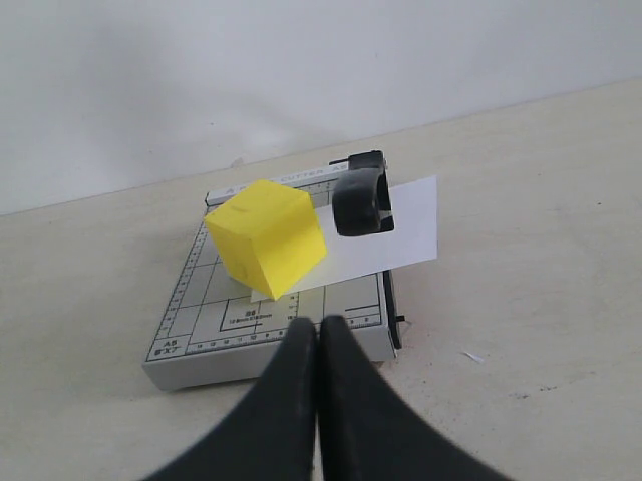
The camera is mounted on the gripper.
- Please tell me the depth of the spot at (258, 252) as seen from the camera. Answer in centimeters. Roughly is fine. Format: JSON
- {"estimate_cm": 35}
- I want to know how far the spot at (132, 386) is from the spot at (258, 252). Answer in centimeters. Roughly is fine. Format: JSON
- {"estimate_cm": 16}
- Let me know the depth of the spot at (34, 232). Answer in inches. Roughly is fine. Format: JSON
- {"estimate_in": 27}
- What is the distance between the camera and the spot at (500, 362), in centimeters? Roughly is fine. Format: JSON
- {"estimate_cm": 32}
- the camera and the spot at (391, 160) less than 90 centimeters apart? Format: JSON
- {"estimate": true}
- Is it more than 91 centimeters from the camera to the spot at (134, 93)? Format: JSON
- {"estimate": false}
